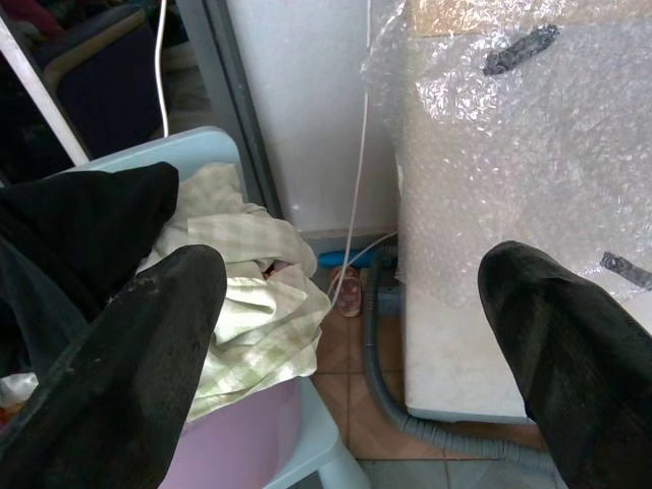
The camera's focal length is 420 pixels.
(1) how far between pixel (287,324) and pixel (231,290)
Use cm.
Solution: Around 5.3 centimetres.
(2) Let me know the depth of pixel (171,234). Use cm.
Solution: Its depth is about 37.1 centimetres.
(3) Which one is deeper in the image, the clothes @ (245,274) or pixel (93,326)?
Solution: It's the clothes @ (245,274).
